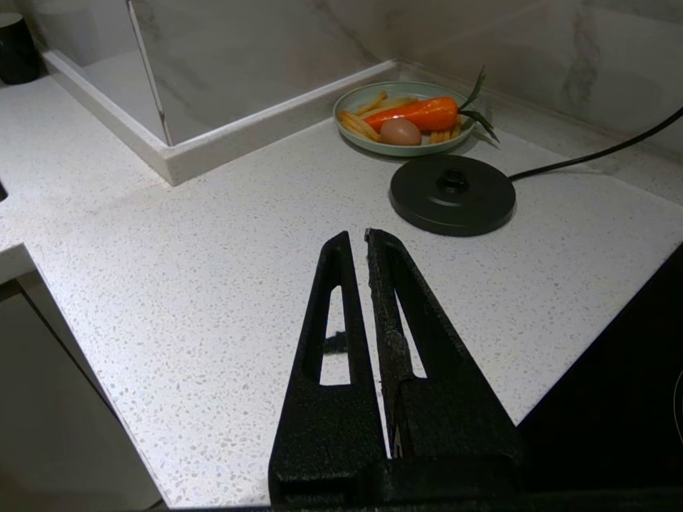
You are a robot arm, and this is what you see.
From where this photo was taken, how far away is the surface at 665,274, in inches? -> 17.5 in, roughly.
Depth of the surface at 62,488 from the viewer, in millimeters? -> Estimated at 764 mm.
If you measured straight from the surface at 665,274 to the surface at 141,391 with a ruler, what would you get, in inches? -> Best guess: 19.1 in.
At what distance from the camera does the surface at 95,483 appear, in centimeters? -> I'd say 80.4 cm.
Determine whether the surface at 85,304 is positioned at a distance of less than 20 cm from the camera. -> Nope.
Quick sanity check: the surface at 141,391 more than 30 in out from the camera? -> Nope.
